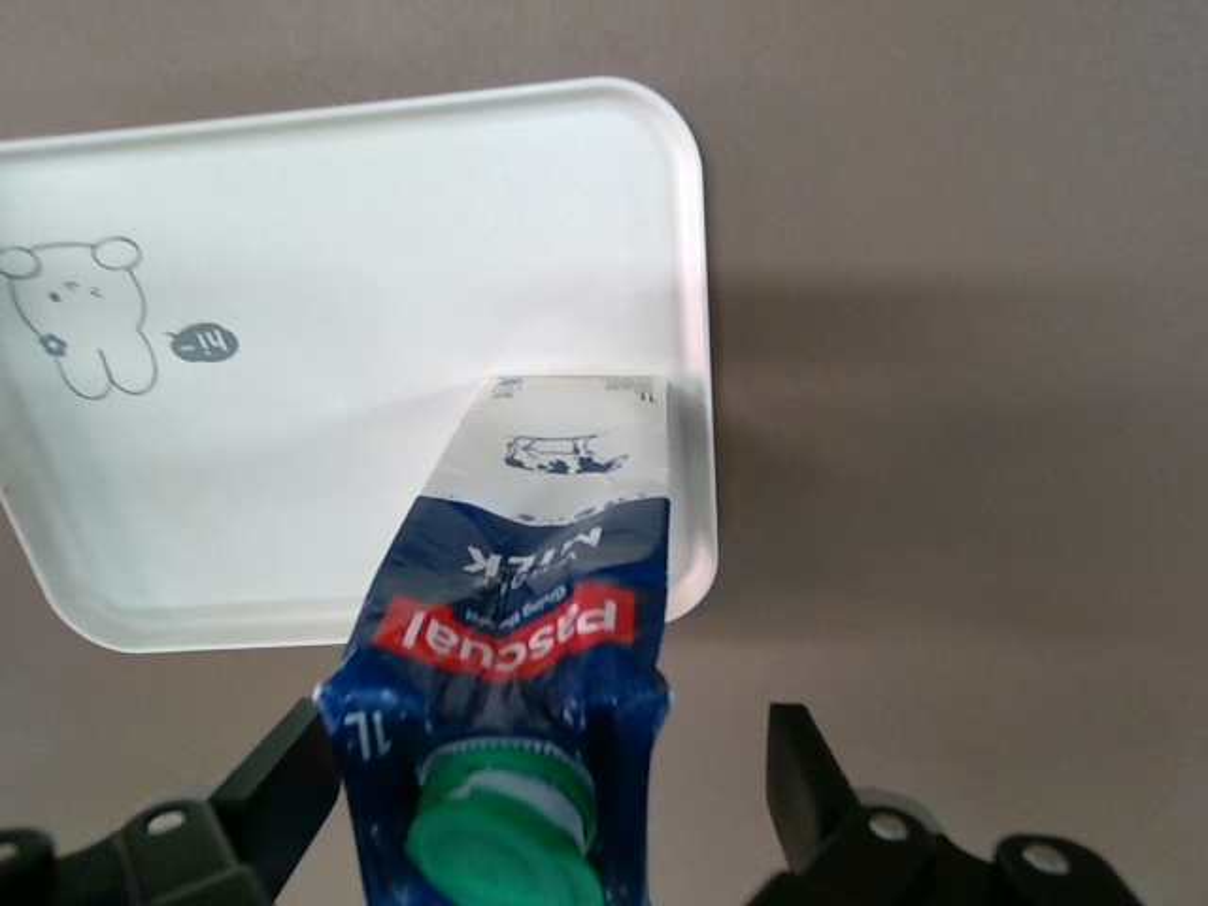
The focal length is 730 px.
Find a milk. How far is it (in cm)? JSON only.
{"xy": [531, 569], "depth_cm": 15.4}
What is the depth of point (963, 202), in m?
0.266
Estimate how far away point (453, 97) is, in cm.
25.7
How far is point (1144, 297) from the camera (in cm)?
27.6
